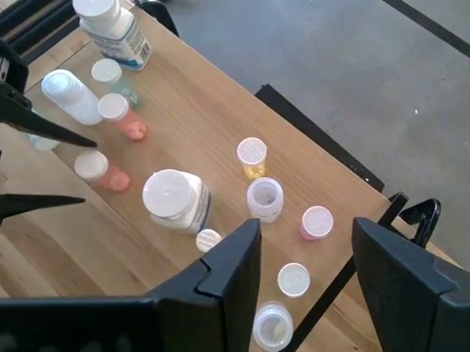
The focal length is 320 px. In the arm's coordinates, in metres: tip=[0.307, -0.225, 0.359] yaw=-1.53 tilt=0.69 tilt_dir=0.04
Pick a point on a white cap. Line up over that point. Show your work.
White cap: pixel (293, 277)
Going straight down, the gripper lands at: (294, 264)
Offset right in the image ≈ 0.000 m
Offset up in the image ≈ -0.011 m
Image right, in the arm's axes = (cos(yaw), sin(yaw)) = (cos(-1.53), sin(-1.53)) = (0.041, -0.999)
Image up, in the arm's axes = (-sin(yaw), cos(yaw)) = (0.999, 0.041)
Move = offset right * image right + offset up * image up = 0.000 * (0.041, -0.999) + (-0.011) * (0.999, 0.041) = (-0.011, 0.000) m
New position = tip + move = (0.307, -0.225) + (-0.011, 0.000) = (0.296, -0.225) m
Length of the move = sqrt((-0.011)^2 + 0.000^2) = 0.011 m
Lined up already (within 0.02 m)? 0.011 < 0.02, so yes
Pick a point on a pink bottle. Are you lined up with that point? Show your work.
Pink bottle: pixel (115, 111)
Going straight down, the gripper lands at: (294, 264)
Offset right in the image ≈ -0.169 m
Offset up in the image ≈ 0.136 m
Image right, in the arm's axes = (cos(yaw), sin(yaw)) = (cos(-1.53), sin(-1.53)) = (0.041, -0.999)
Image up, in the arm's axes = (-sin(yaw), cos(yaw)) = (0.999, 0.041)
Move = offset right * image right + offset up * image up = -0.169 * (0.041, -0.999) + 0.136 * (0.999, 0.041) = (0.129, 0.174) m
New position = tip + move = (0.307, -0.225) + (0.129, 0.174) = (0.436, -0.051) m
Length of the move = sqrt(0.129^2 + 0.174^2) = 0.217 m
Lined up (within 0.02 m)? 0.217 >= 0.02, so no
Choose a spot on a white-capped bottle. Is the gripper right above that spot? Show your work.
White-capped bottle: pixel (65, 89)
Going straight down, the gripper lands at: (294, 264)
Offset right in the image ≈ -0.220 m
Offset up in the image ≈ 0.159 m
Image right, in the arm's axes = (cos(yaw), sin(yaw)) = (cos(-1.53), sin(-1.53)) = (0.041, -0.999)
Image up, in the arm's axes = (-sin(yaw), cos(yaw)) = (0.999, 0.041)
Move = offset right * image right + offset up * image up = -0.220 * (0.041, -0.999) + 0.159 * (0.999, 0.041) = (0.150, 0.226) m
New position = tip + move = (0.307, -0.225) + (0.150, 0.226) = (0.457, 0.001) m
Length of the move = sqrt(0.150^2 + 0.226^2) = 0.271 m
Lined up (within 0.02 m)? 0.271 >= 0.02, so no
